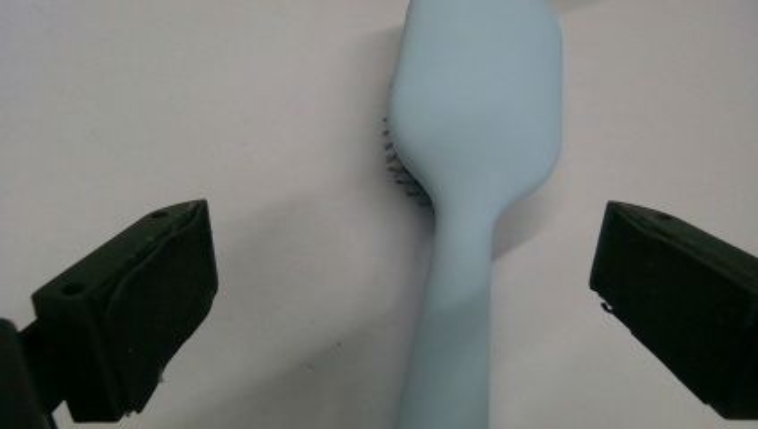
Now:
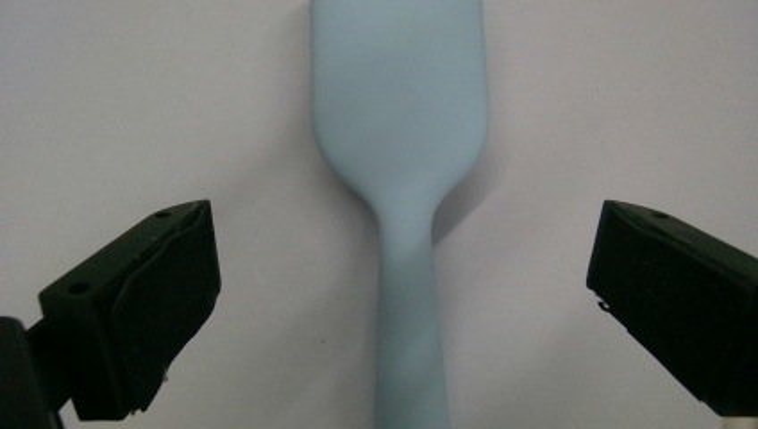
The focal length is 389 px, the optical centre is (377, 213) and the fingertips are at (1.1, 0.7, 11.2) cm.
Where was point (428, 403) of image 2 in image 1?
out of view
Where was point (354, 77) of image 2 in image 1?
[440, 74]
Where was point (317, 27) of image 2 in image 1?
[411, 25]
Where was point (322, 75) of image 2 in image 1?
[407, 67]
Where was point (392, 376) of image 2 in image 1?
[425, 379]
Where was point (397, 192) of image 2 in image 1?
[466, 187]
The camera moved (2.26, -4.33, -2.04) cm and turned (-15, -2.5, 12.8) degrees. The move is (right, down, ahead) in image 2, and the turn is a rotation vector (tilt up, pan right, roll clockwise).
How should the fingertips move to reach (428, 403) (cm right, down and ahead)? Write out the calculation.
Same point in image 1: out of view, so can't triangulate
Estimated depth ≈ 14.1 cm
Right of the camera = (x - centre x) × depth / focal length = (428 - 377) × 14.1 / 389 = 1.8 cm
Down from the camera = (y - centre y) × depth / focal length = (403 - 213) × 14.1 / 389 = 6.9 cm
Offset = (right, down, depth) - fingertips = (1.8, 6.9, 14.1) - (1.1, 0.7, 11.2) = (0.7, 6.2, 2.9) cm
Would the fingertips close on that exact spot? no
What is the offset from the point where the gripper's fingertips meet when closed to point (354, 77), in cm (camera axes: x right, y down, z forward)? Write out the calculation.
Same point in image 1: (440, 74)
Lens distortion: small
With the camera's turn undone = (440, 74) rotated by (15, 2.5, -12.8) degrees = (418, -72)
Shift in y = -72 - 77 = -149 px
Pixels from centre = -72 - 213 = -285 px
Depth = (focal length × move down - pixels from centre × move ahead) / shift = (389 × (-4.33) - (-285) × (-2.04)) / (-149) = (-1684.37 - 581.4) / (-149) = -2265.77 / (-149) = 15.2 cm
Right of the camera = (x - centre x) × depth / focal length = (354 - 377) × 15.2 / 389 = -0.9 cm
Down from the camera = (y - centre y) × depth / focal length = (77 - 213) × 15.2 / 389 = -5.3 cm
Offset = (right, down, depth) - fingertips = (-0.9, -5.3, 15.2) - (1.1, 0.7, 11.2) = (-2.0, -6.0, 4.0) cm
Would the fingertips close on that exact spot? no
